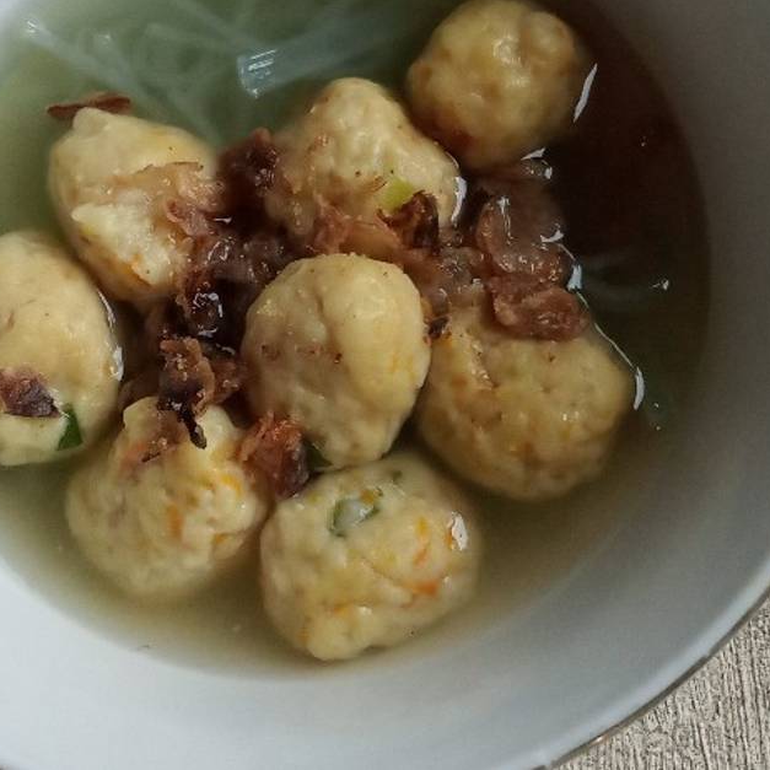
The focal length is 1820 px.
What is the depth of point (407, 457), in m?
0.29
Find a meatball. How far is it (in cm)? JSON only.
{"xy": [26, 353], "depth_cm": 28.4}
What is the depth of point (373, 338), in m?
0.28
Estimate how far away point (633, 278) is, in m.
0.31
